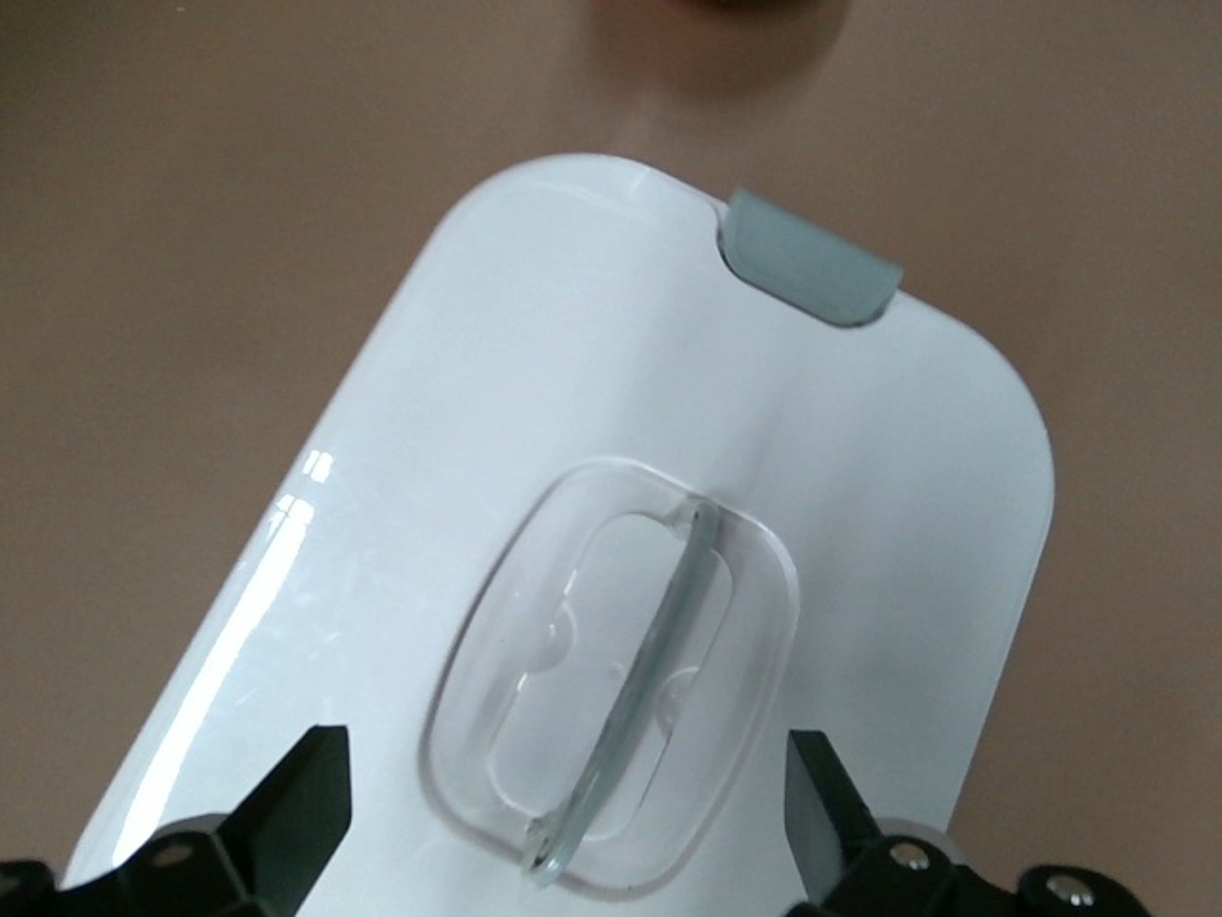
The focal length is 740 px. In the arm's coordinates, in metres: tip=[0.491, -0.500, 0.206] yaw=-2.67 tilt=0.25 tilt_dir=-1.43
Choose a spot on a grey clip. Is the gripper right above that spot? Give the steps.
Grey clip: pixel (791, 258)
Going straight down, the gripper lands at: (567, 697)
Gap right in the image ≈ 0.080 m
Gap up in the image ≈ 0.146 m
Image right, in the arm's axes = (cos(yaw), sin(yaw)) = (cos(-2.67), sin(-2.67)) = (-0.891, -0.454)
Image up, in the arm's axes = (-sin(yaw), cos(yaw)) = (0.454, -0.891)
Move = gap right × image right + gap up × image up = 0.080 × (-0.891, -0.454) + 0.146 × (0.454, -0.891) = (-0.005, -0.166) m
Goal = tip + move = (0.491, -0.500) + (-0.005, -0.166) = (0.486, -0.666) m
Length of the move = √((-0.005)² + (-0.166)²) = 0.166 m
Lined up (within 0.02 m)? 0.166 ≥ 0.02, so no
